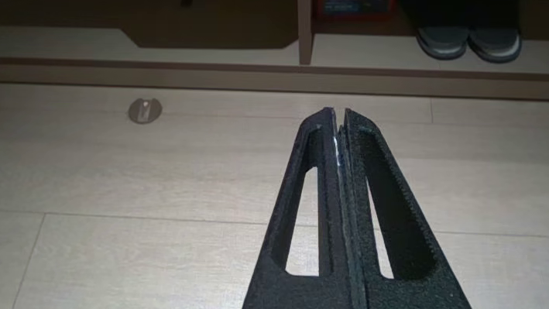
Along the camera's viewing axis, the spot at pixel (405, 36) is 0.851 metres out.
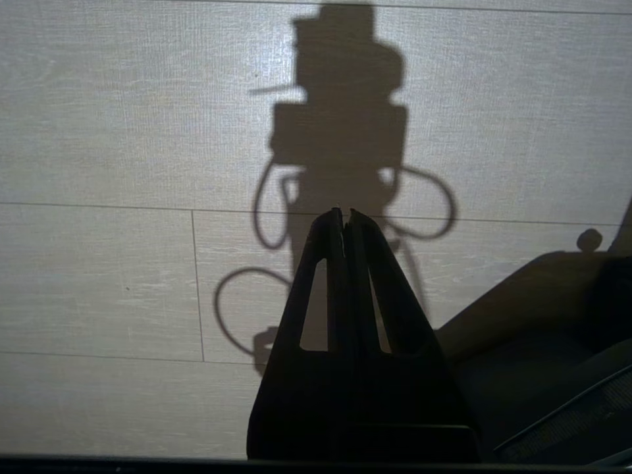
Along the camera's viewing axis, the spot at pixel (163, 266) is 0.472 metres out.
